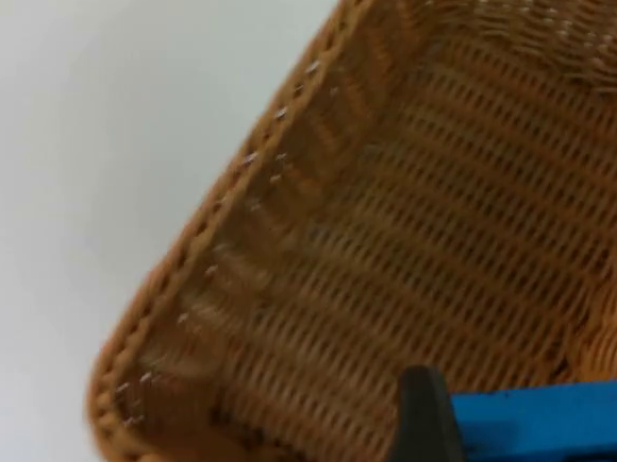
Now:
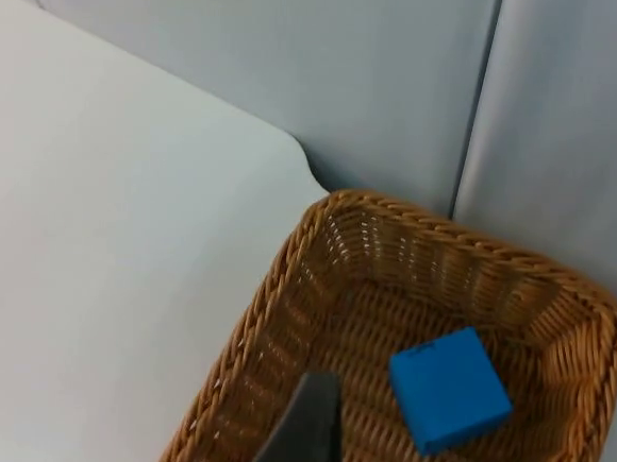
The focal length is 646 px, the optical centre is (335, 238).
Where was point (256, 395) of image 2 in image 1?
[325, 141]
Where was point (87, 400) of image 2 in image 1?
[110, 145]
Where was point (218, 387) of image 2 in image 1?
[284, 114]
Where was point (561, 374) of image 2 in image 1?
out of view
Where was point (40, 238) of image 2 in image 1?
out of view
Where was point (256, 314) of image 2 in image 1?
[335, 31]
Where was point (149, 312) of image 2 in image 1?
[185, 50]
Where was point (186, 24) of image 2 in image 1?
out of view
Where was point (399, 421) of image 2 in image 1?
[493, 191]
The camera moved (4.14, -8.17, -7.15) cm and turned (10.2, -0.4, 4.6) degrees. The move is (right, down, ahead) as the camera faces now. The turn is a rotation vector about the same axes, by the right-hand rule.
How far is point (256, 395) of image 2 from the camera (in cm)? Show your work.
Match in image 1: (325, 141)
Lens distortion: small
Without the rotation = (325, 141) rotated by (-10.2, 0.4, -4.6) degrees = (327, 258)
Parallax in y = 258 - 395 = -137 px
Pixels from centre = 258 - 238 = 20 px
Depth = (focal length * move down - pixels from centre * move ahead) / parallax = (646 * (-8.17) - 20 * (-7.15)) / (-137) = (-5277.82 - (-143)) / (-137) = -5134.82 / (-137) = 37.5 cm
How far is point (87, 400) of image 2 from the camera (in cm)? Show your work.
Match in image 1: (110, 145)
Lens distortion: small
Without the rotation = (110, 145) rotated by (-10.2, 0.4, -4.6) degrees = (115, 279)
Parallax in y = 279 - 400 = -121 px
Pixels from centre = 279 - 238 = 41 px
Depth = (focal length * move down - pixels from centre * move ahead) / parallax = (646 * (-8.17) - 41 * (-7.15)) / (-121) = (-5277.82 - (-293.15)) / (-121) = -4984.67 / (-121) = 41.2 cm
